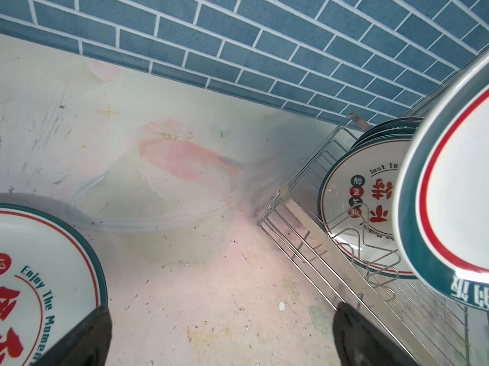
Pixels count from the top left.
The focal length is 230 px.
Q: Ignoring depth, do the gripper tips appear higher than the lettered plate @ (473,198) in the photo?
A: no
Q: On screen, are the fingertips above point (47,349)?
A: yes
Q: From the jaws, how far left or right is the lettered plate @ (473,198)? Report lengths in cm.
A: 20.6 centimetres to the right
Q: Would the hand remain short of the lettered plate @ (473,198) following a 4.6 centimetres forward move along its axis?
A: yes
